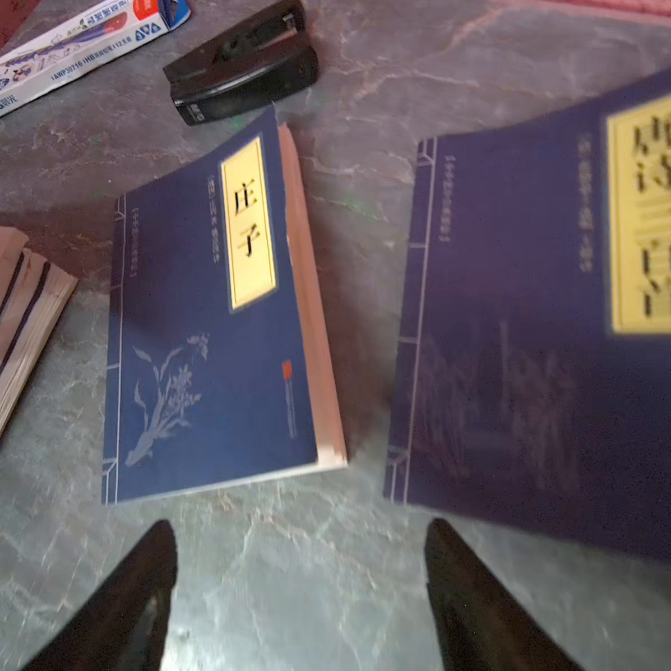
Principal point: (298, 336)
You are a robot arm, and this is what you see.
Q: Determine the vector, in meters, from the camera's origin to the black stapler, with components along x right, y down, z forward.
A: [-0.036, -0.168, 0.253]
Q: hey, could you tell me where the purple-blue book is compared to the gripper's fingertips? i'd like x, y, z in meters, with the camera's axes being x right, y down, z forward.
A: [0.124, -0.044, 0.069]
